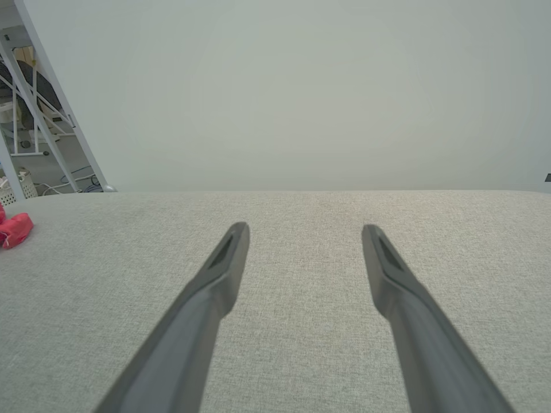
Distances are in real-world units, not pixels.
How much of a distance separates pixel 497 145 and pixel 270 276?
569 millimetres

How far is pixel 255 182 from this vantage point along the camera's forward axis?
0.741 meters

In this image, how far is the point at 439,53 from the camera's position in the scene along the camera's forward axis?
0.488 m

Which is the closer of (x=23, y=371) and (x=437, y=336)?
(x=437, y=336)

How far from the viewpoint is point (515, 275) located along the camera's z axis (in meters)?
0.261

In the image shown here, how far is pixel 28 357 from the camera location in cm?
25.7

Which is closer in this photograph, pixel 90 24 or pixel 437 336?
pixel 437 336

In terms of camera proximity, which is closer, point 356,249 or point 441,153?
point 356,249

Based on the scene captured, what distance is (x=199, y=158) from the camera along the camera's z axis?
2.428 feet

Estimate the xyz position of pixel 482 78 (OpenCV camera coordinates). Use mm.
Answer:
(388, -242, 492)

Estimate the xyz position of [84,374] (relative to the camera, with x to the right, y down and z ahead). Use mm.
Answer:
(-157, 139, 236)

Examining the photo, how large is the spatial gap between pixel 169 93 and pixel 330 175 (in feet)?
1.376

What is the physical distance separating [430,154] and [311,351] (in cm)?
53.5

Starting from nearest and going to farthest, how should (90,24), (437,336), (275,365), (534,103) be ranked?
(437,336) → (275,365) → (534,103) → (90,24)

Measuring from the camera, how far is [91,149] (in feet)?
2.660

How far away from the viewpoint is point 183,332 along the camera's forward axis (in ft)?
0.217

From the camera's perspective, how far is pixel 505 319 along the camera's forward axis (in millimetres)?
224

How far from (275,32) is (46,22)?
52.5 cm

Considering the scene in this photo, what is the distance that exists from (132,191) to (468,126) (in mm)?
885

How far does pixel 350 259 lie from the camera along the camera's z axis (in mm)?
306

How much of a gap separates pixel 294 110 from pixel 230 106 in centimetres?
14.7

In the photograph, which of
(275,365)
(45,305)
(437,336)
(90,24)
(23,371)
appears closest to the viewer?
(437,336)

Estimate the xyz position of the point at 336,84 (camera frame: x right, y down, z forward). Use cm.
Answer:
(12.4, -24.8, 56.1)
